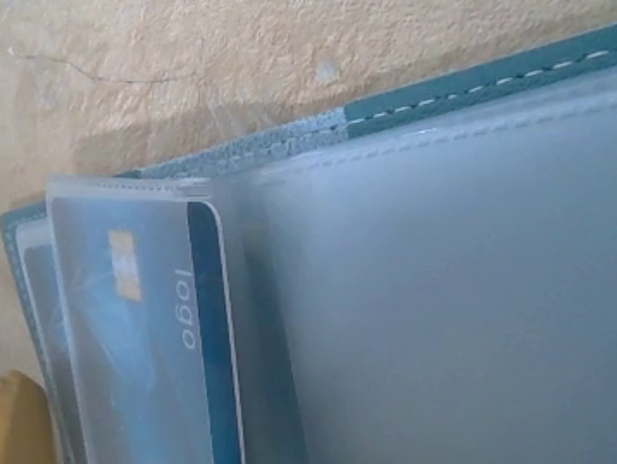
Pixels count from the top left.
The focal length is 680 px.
Tell me if the spot at pixel (211, 399) is beyond 180 millimeters from the camera.
[A] No
[B] Yes
[A] No
Tell me which of the spot at pixel (50, 123) and the spot at pixel (292, 209) is more distant from the lens.
[A] the spot at pixel (292, 209)
[B] the spot at pixel (50, 123)
[B] the spot at pixel (50, 123)
distance camera the spot at pixel (155, 385)
[A] 163 millimeters
[B] 73 millimeters
[C] 49 millimeters
[D] 109 millimeters
[D] 109 millimeters
